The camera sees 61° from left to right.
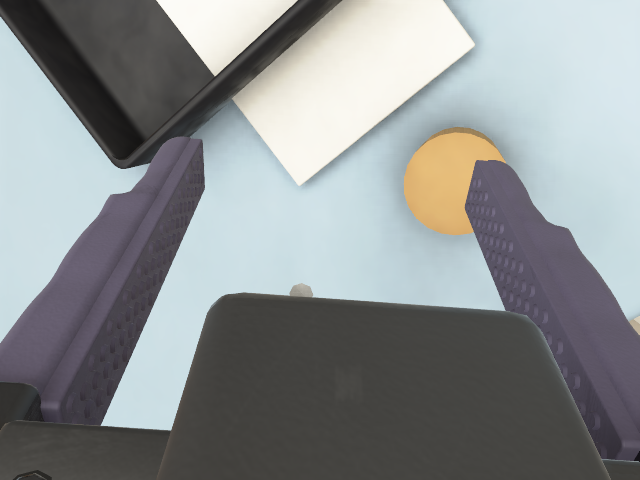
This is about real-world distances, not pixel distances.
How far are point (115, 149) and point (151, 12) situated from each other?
96mm

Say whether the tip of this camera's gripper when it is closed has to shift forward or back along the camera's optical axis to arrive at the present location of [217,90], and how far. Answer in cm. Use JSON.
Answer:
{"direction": "forward", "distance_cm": 16.0}

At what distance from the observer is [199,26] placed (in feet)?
1.174

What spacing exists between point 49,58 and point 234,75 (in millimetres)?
128

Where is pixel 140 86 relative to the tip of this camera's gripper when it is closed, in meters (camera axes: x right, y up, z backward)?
(-0.130, 0.086, -0.213)

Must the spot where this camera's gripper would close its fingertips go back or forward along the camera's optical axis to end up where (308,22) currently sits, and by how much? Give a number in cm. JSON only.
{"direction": "forward", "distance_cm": 15.9}

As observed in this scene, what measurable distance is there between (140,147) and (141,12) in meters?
0.097

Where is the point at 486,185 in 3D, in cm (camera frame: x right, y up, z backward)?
(4.6, 1.5, -15.1)

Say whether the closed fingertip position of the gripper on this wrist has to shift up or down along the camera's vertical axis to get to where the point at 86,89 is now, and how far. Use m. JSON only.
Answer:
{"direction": "up", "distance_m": 0.081}

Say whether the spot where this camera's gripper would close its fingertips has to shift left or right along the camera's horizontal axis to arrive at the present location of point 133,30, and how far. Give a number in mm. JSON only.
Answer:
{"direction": "left", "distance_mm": 132}

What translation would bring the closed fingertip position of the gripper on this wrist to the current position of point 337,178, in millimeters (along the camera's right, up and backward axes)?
(6, 21, -201)

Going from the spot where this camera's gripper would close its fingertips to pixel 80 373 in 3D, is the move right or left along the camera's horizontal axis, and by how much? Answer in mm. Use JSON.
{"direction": "left", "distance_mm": 42}

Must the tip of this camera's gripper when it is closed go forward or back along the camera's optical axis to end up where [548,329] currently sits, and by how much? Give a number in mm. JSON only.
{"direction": "back", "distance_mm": 61}

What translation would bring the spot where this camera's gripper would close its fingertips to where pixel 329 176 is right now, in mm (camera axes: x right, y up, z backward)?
(1, 23, -202)

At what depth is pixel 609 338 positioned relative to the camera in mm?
97

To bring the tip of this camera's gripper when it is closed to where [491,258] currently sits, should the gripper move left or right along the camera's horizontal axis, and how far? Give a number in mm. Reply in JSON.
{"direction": "right", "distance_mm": 39}

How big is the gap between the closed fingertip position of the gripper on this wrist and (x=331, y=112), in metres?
0.193

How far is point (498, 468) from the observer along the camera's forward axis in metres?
0.037

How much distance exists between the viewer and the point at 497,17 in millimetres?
320

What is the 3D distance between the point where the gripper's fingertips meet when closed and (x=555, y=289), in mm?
77
